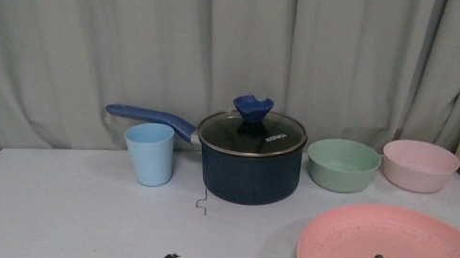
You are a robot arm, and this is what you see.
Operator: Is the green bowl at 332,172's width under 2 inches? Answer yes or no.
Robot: no
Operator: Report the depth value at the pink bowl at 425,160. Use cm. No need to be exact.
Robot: 67 centimetres
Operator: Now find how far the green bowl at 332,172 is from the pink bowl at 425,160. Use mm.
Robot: 210 millimetres
